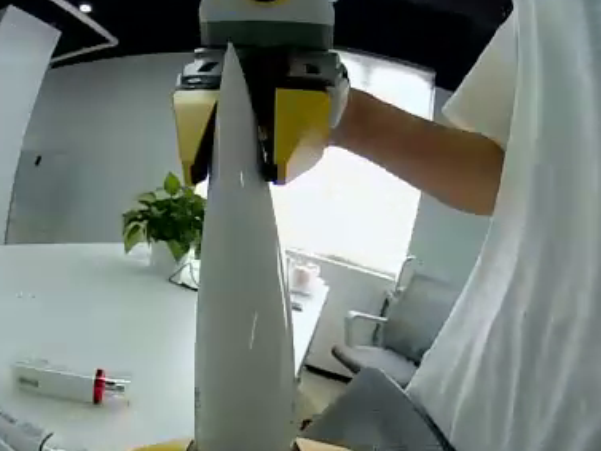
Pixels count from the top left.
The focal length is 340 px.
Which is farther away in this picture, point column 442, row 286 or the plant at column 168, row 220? point column 442, row 286
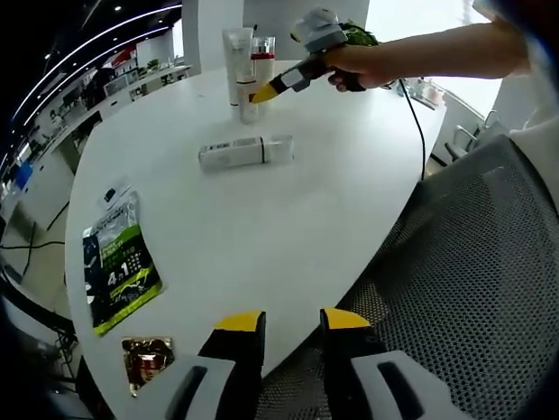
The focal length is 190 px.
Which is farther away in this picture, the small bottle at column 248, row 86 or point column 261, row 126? point column 261, row 126
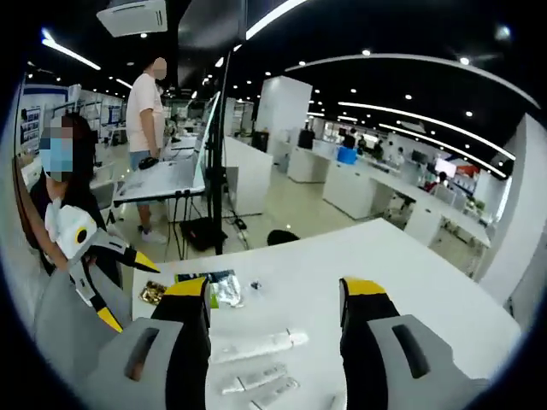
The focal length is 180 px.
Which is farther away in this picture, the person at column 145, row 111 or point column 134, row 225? point column 134, row 225
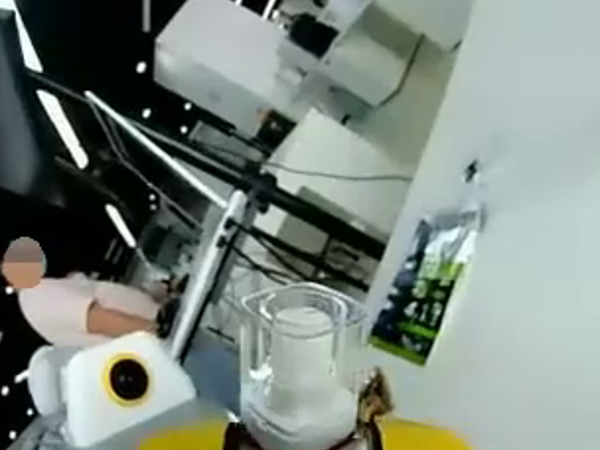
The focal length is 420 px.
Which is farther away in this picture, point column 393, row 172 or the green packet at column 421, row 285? point column 393, row 172
